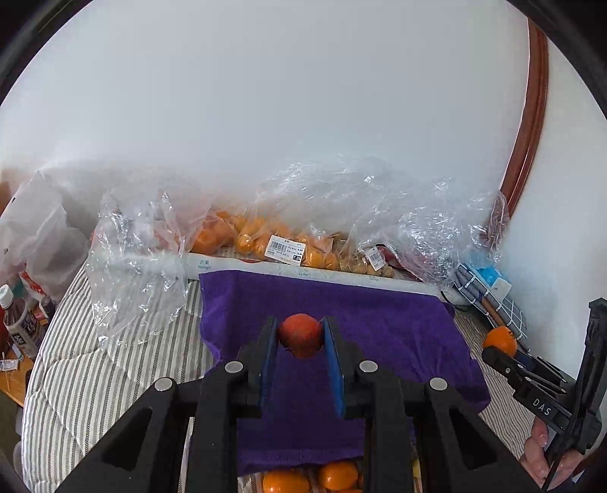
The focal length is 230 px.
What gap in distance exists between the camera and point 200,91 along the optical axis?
27.0 cm

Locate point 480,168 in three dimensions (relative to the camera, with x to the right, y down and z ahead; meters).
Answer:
(0.450, -0.235, 0.415)

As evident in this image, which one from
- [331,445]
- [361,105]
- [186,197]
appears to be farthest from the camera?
[361,105]

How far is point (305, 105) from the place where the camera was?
12.55 inches

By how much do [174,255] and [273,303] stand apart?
0.415 feet

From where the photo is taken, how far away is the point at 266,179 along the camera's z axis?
367 millimetres

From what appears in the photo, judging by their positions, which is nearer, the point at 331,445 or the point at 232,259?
the point at 331,445

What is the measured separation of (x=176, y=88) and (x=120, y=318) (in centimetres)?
34.7

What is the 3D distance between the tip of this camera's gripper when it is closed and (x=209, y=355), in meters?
0.141

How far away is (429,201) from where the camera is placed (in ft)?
1.198

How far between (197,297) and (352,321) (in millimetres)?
203

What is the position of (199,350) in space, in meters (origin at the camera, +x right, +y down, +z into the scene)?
(-0.105, 0.092, 0.217)

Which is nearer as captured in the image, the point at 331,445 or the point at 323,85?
the point at 331,445

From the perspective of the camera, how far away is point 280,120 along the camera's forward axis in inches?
12.91

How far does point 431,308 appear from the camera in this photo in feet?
1.095

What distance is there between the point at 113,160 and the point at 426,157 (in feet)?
2.016

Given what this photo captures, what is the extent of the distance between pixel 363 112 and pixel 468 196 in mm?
244

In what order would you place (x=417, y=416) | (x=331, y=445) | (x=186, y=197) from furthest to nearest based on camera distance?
(x=186, y=197), (x=331, y=445), (x=417, y=416)

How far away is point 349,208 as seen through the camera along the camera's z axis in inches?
15.83

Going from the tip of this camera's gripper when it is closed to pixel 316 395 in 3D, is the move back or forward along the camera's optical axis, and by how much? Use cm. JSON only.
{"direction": "forward", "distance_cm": 7.5}

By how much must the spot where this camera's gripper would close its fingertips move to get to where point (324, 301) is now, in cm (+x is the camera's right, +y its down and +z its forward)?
(3.1, 1.4, 16.8)

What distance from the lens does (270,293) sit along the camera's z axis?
0.904 ft

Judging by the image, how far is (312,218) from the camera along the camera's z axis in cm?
39.3

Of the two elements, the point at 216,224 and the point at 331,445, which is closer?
the point at 331,445

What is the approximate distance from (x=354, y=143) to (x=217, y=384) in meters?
0.416

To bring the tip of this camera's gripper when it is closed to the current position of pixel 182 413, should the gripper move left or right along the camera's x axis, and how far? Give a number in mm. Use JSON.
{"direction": "left", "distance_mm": 41}

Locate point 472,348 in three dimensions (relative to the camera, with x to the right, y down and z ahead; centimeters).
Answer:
(31.3, 15.4, 31.5)
